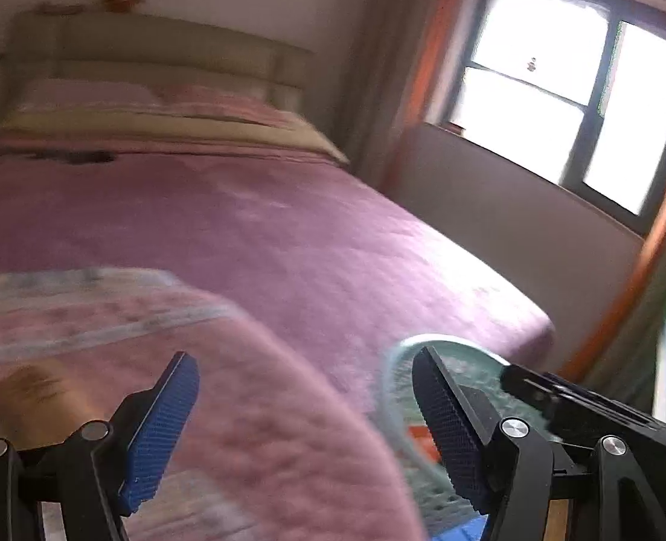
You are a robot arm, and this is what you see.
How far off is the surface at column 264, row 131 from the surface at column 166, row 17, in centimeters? Approximately 93.9 centimeters.
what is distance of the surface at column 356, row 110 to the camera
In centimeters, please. Maybe 247.5 centimeters.
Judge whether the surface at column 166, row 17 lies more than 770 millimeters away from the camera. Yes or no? Yes
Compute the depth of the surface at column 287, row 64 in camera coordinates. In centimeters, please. 213.2 centimeters or so.
